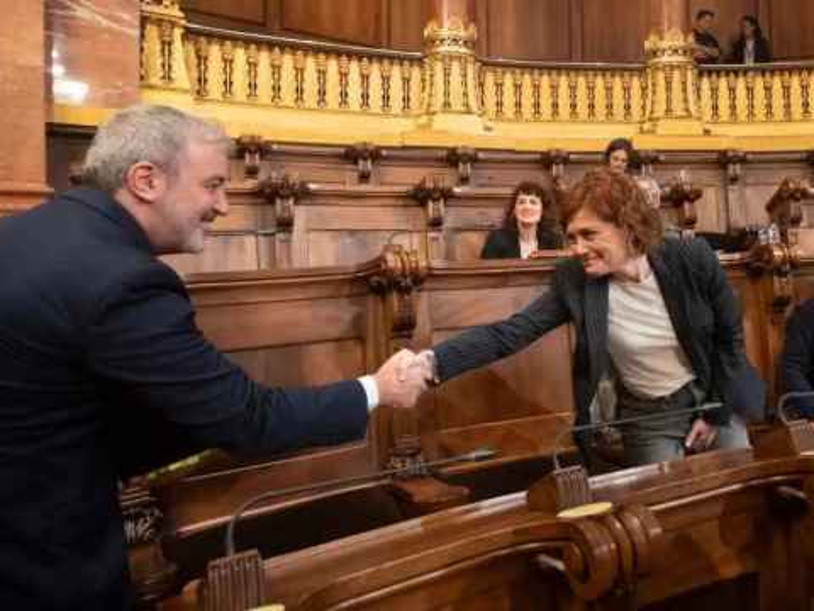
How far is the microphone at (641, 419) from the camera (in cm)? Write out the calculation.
Edges: (552, 468), (718, 402)
True size parallel to the image plane ≈ 37.6 cm
Size in pixels = √((718 - 552)² + (468 - 402)²) = 179 px
Focal length ≈ 820 px
Depth = focal length × true size / size in pixels = 820 × 37.6 / 179 = 172.2 cm
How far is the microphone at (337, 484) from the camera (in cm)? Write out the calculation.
Edges: (223, 554), (496, 451)
True size parallel to the image plane ≈ 36.7 cm
Size in pixels = √((496 - 223)² + (554 - 451)²) = 292 px
Depth = focal length × true size / size in pixels = 820 × 36.7 / 292 = 103.1 cm
